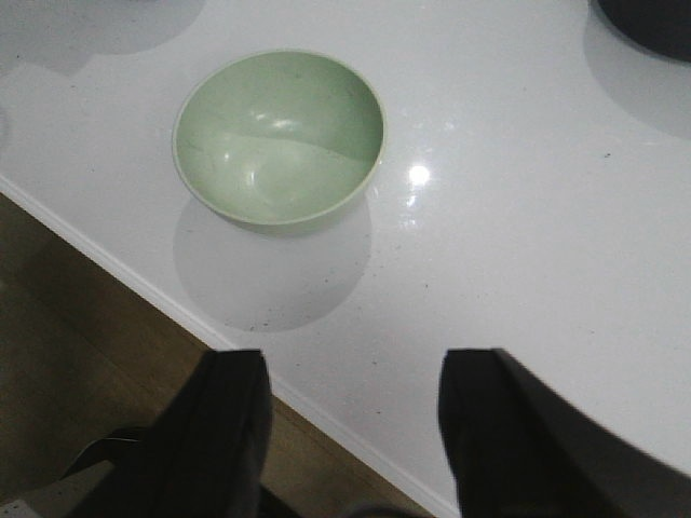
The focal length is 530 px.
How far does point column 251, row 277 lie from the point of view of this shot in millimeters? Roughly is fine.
355
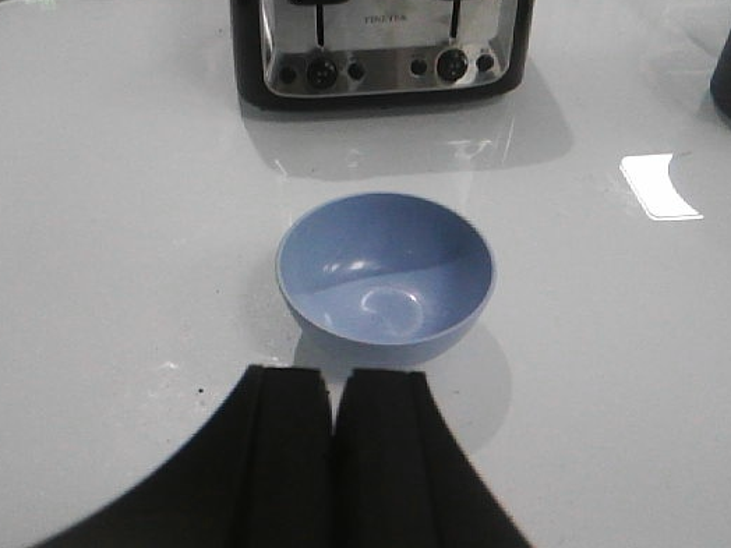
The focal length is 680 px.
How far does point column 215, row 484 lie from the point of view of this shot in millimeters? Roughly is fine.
82
